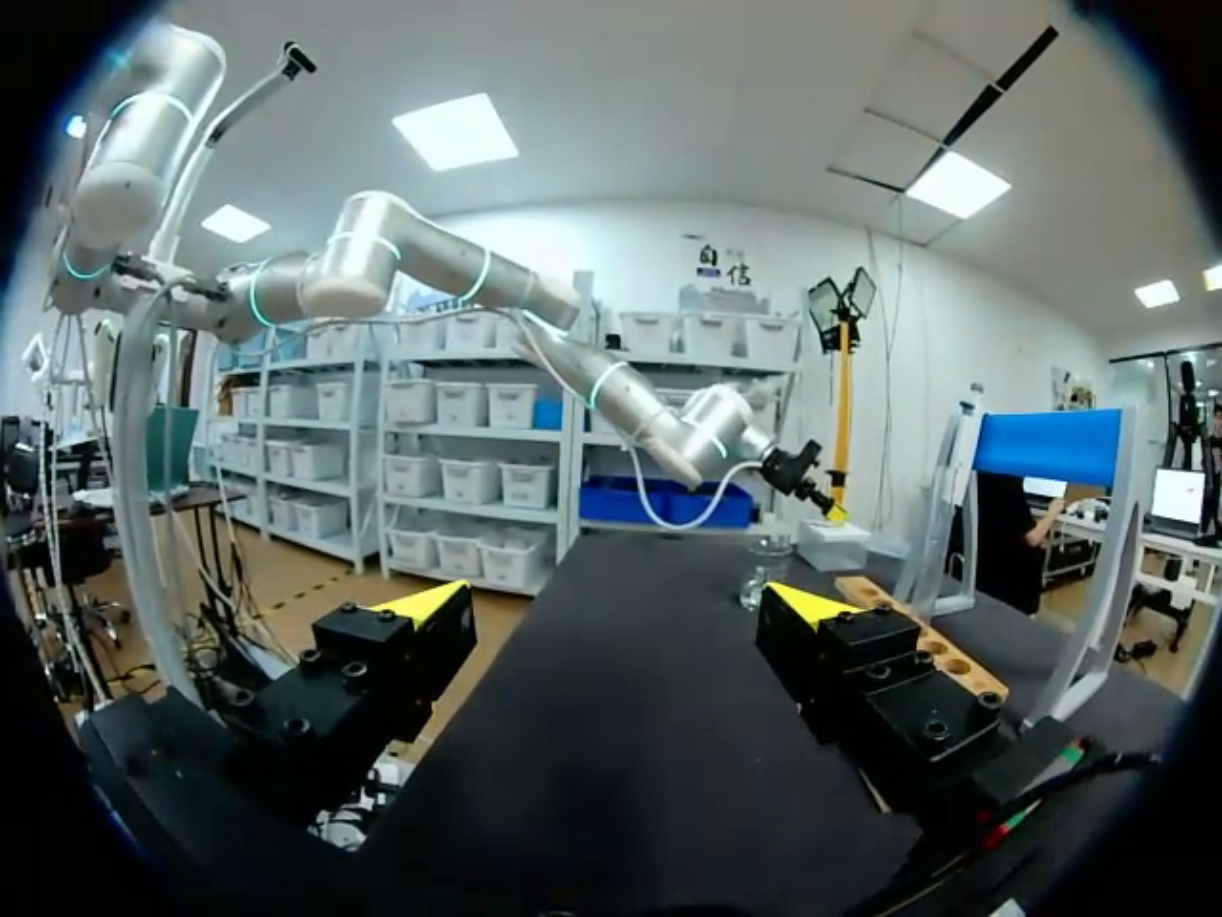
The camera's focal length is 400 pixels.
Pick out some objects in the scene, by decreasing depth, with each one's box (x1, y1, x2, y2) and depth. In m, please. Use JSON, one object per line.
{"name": "white plastic storage bin", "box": [292, 443, 346, 480], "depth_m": 2.241}
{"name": "white box", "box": [265, 439, 296, 478], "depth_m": 2.210}
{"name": "white plastic storage bin", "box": [294, 495, 349, 539], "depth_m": 2.206}
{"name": "white plastic storage bin", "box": [267, 384, 319, 418], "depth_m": 2.188}
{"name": "white box", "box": [445, 309, 500, 352], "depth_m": 2.082}
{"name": "white box", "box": [487, 382, 538, 428], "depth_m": 2.072}
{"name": "white plastic storage bin", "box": [500, 462, 556, 508], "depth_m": 2.069}
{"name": "white plastic storage bin", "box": [435, 382, 489, 426], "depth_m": 2.068}
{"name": "white plastic storage bin", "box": [384, 457, 441, 497], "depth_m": 2.066}
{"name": "blue plastic bin", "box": [533, 397, 563, 430], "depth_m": 2.058}
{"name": "white plastic storage bin", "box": [439, 458, 500, 504], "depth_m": 2.054}
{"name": "white plastic storage bin", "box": [619, 311, 678, 355], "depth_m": 2.046}
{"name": "white plastic storage bin", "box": [479, 529, 546, 590], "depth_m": 2.018}
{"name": "white plastic storage bin", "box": [384, 378, 437, 424], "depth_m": 1.996}
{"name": "white plastic storage bin", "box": [682, 311, 741, 361], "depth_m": 1.971}
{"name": "blue plastic bin", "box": [579, 476, 682, 523], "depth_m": 1.926}
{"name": "white plastic storage bin", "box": [743, 315, 800, 365], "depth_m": 1.922}
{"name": "blue plastic bin", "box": [663, 483, 752, 529], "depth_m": 1.875}

